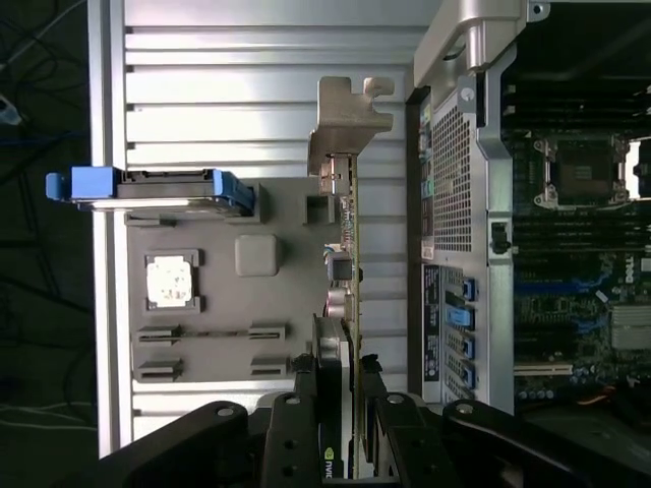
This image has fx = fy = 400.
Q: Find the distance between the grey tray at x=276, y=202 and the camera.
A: Around 16.3in.
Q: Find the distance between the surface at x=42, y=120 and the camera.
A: Around 47.8in.
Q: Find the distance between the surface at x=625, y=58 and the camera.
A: Around 14.0in.
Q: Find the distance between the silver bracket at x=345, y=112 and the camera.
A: Around 5.0in.
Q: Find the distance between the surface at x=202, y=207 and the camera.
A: Around 11.2in.
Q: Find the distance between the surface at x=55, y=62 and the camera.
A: Around 48.2in.
